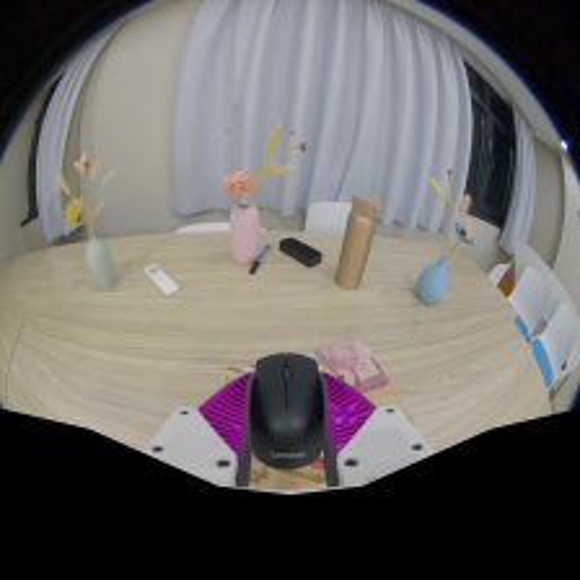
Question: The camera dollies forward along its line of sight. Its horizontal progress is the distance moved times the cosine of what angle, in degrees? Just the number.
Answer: 37

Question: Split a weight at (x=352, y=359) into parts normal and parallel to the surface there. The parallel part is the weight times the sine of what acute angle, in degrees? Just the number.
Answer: 1

